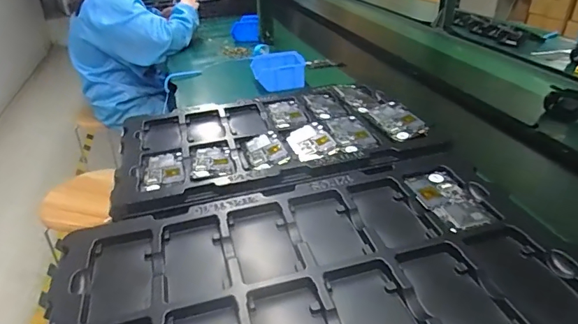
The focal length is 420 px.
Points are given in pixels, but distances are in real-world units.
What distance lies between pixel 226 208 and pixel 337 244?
0.504ft

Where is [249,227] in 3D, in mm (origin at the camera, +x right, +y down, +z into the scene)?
(-52, 85, 546)

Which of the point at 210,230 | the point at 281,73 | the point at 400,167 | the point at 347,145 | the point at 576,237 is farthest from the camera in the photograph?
the point at 281,73

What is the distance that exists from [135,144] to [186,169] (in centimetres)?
15.2

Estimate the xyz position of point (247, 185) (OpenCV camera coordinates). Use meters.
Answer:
(-0.063, 0.035, 0.631)

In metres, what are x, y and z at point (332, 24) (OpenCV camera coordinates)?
(0.217, -0.689, 2.116)

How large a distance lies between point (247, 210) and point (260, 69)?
2.124ft

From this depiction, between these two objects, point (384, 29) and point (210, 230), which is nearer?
point (210, 230)

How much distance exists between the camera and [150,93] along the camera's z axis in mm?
1520

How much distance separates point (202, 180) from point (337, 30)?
166.0 cm

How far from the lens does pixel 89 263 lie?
0.485 m

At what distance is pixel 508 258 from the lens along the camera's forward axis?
479 millimetres

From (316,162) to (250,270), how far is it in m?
0.220

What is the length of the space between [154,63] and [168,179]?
90.3 cm

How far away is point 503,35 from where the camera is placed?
1.397 meters

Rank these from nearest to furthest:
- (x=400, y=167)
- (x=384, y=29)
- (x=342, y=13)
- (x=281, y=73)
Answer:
(x=400, y=167) < (x=281, y=73) < (x=384, y=29) < (x=342, y=13)

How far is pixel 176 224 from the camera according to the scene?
537 mm

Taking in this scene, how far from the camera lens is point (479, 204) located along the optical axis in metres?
0.546

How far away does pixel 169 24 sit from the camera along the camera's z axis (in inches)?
55.28

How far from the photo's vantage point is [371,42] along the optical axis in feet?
6.252

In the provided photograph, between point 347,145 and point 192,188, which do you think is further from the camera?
point 347,145

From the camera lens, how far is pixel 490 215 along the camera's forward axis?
1.710 ft

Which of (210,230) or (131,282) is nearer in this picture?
(131,282)
